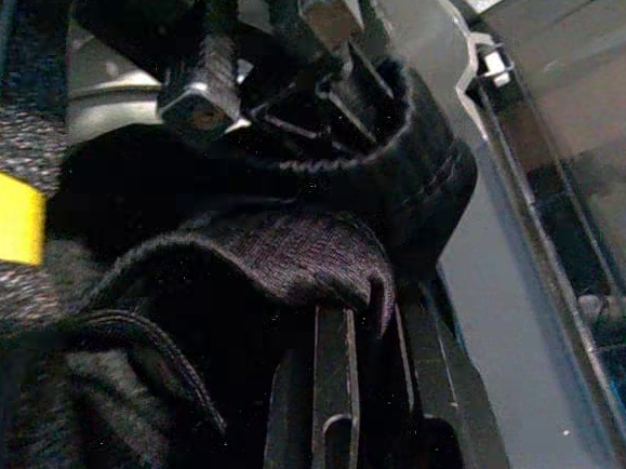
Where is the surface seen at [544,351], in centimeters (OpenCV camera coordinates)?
(15.1, 7.7, 28.7)

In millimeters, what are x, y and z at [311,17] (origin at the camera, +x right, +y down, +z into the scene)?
(0, -34, 67)

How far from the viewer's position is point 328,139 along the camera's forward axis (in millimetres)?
87

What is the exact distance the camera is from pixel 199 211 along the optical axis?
0.369 ft

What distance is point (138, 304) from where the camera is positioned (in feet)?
0.29

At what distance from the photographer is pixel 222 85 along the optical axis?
0.08 metres

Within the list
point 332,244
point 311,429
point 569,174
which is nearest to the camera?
point 311,429

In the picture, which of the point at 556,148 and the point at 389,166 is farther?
the point at 556,148

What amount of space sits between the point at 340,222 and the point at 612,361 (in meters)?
0.27

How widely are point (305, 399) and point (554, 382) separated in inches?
10.73

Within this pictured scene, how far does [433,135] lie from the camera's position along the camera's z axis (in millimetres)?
96

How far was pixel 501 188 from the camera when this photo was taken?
322 mm

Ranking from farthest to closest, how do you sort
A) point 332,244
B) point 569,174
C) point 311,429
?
1. point 569,174
2. point 332,244
3. point 311,429

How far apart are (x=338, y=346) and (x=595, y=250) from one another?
29.0cm

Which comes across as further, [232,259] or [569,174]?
[569,174]

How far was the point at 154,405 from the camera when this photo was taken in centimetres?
8.9

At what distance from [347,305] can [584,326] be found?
10.29 inches

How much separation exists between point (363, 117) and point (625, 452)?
274 mm

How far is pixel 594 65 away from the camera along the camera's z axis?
31.0cm

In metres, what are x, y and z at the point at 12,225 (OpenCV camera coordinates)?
(-0.046, -0.001, 0.067)

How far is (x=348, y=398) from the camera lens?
0.207ft

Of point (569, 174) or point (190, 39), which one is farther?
point (569, 174)

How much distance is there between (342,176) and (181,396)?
5.5 cm
